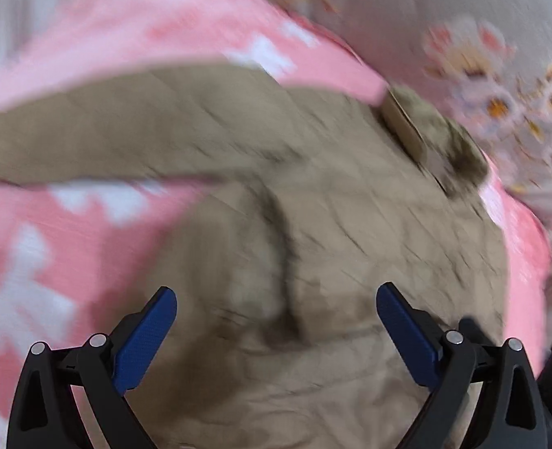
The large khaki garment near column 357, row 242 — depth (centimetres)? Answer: approx. 22.4 centimetres
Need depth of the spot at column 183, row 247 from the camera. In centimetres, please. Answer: approx. 16.2 centimetres
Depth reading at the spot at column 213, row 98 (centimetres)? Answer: approx. 23.0 centimetres
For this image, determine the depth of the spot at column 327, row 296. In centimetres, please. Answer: approx. 19.3 centimetres
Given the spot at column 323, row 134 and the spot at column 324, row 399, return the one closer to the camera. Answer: the spot at column 324, row 399
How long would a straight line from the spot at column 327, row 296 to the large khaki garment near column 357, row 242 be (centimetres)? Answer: approx. 6.2 centimetres
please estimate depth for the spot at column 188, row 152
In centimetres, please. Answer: approx. 20.5 centimetres
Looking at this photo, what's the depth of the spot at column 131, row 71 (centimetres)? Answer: approx. 21.8 centimetres
